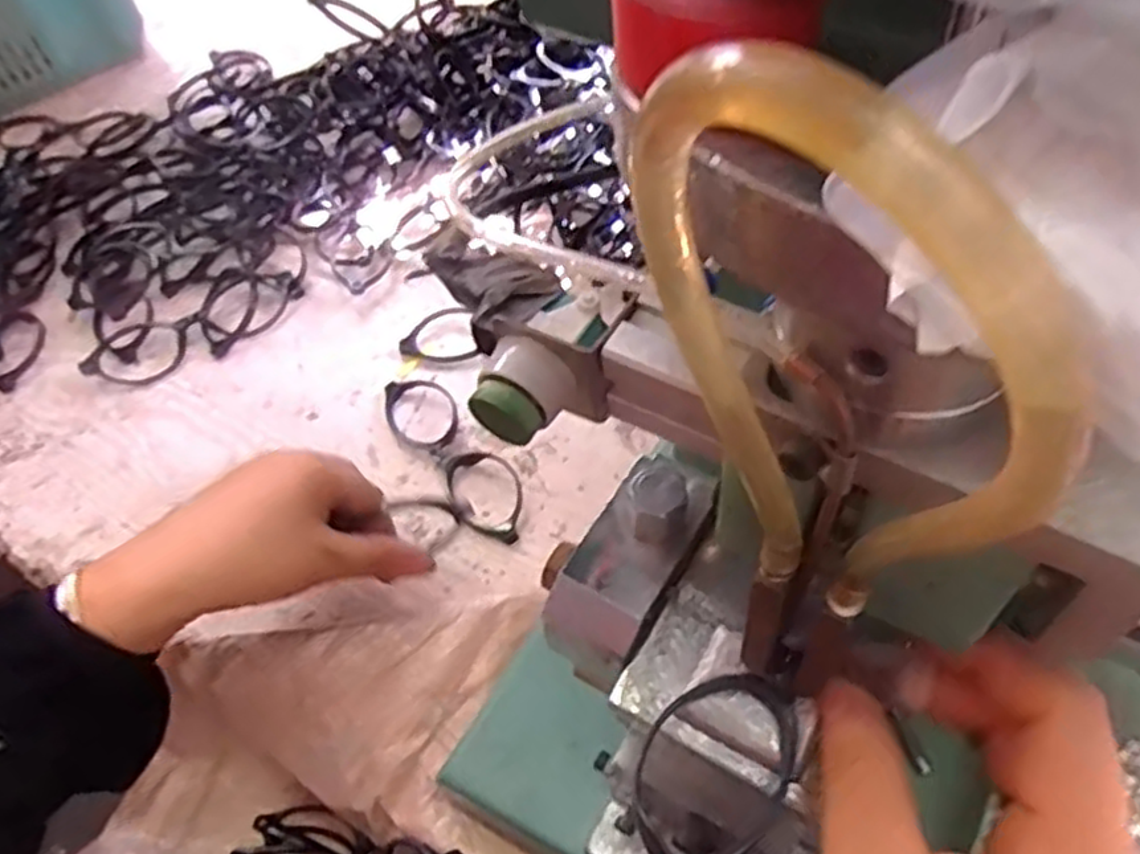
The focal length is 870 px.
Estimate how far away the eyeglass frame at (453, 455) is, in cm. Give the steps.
Opposite edges: (435, 381), (435, 552)
Physical span: about 10.7 cm
Apparent span = 552 - 381 = 171 px
Distance from the camera = focal length * physical span / apparent span = 870 * 10.7 / 171 = 54.4 cm
